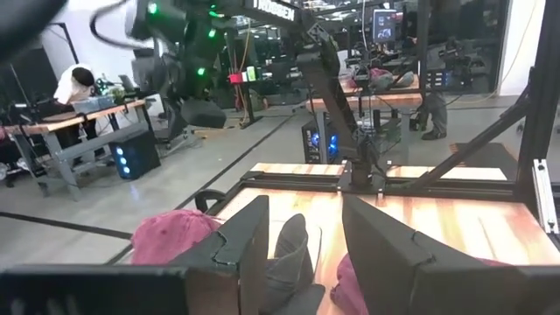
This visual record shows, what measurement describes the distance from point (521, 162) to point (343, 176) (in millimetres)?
412

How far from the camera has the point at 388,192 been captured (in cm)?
75.1

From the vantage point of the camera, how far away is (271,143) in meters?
3.995

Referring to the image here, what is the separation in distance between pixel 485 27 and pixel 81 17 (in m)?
5.406

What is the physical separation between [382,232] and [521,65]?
4.897 meters

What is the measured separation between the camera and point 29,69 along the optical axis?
329.3cm

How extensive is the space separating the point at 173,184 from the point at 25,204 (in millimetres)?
1686

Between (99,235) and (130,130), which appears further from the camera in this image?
(130,130)

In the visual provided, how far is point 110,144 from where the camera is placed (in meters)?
3.341

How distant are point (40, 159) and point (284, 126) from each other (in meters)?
3.273

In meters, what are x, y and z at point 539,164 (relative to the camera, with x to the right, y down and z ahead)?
(0.542, 0.010, 0.589)

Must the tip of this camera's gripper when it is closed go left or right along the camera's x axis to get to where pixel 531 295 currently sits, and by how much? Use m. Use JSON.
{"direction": "right", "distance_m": 0.022}

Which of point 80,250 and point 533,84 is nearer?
point 533,84

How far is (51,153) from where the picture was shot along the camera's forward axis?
289.9cm

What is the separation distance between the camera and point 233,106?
5846mm

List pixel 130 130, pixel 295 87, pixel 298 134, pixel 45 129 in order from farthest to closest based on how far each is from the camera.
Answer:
1. pixel 295 87
2. pixel 298 134
3. pixel 130 130
4. pixel 45 129

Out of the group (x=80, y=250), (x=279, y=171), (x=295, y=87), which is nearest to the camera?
(x=279, y=171)

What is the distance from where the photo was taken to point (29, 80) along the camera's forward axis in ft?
10.715

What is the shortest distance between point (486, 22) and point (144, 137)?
472.2 centimetres

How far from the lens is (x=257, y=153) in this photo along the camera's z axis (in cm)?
368.7

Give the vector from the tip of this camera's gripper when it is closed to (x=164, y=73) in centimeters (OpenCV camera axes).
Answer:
(-18.2, -14.7, 30.3)

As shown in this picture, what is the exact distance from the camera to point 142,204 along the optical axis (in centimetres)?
278.4

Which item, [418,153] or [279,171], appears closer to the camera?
[279,171]

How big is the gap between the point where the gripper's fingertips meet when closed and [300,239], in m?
0.250

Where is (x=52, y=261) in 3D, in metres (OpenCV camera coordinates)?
(-1.686, 0.743, 2.063)

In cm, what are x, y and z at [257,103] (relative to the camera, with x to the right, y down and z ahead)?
(-48.5, -113.8, 570.1)

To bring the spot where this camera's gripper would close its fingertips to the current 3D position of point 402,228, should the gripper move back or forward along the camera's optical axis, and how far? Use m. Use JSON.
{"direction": "back", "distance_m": 0.033}
